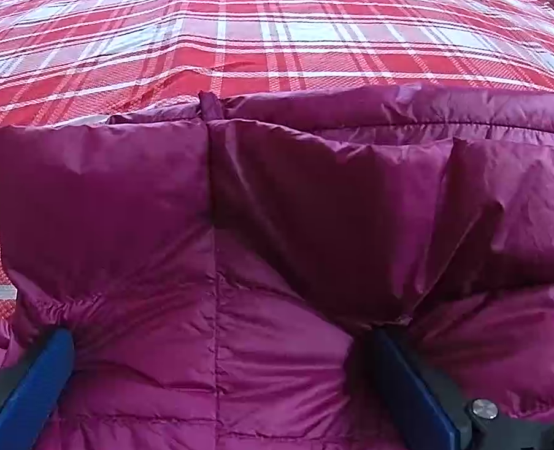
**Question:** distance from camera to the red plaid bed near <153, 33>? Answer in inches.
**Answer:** 11.3 in

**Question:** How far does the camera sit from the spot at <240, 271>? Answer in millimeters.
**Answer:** 115 mm

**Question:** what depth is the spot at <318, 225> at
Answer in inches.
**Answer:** 4.3 in

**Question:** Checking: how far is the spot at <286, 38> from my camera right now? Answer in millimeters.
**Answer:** 279 mm

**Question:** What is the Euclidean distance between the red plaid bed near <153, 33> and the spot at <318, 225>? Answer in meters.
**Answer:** 0.271 m

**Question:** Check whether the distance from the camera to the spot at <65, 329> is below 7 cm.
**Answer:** nope

